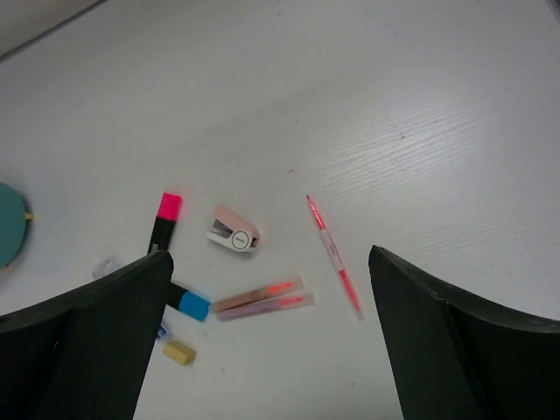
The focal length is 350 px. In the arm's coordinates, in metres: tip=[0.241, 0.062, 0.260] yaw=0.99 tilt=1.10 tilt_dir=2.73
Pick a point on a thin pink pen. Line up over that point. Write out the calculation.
Thin pink pen: at (324, 232)
Going straight down, the gripper lands at: (347, 271)
Error right in the picture ≈ -0.024 m
Error up in the picture ≈ 0.043 m
Picture right, in the arm's axes = (cos(yaw), sin(yaw)) = (cos(0.99), sin(0.99)) = (0.549, 0.836)
Picture up, in the arm's axes = (-sin(yaw), cos(yaw)) = (-0.836, 0.549)
Move = error right · picture right + error up · picture up = -0.024 · (0.549, 0.836) + 0.043 · (-0.836, 0.549) = (-0.049, 0.004) m
Goal = tip + move = (0.241, 0.062) + (-0.049, 0.004) = (0.192, 0.066) m
Length of the move = √((-0.049)² + 0.004²) = 0.049 m
Lined up before moving (within 0.02 m)? 0.049 ≥ 0.02, so no
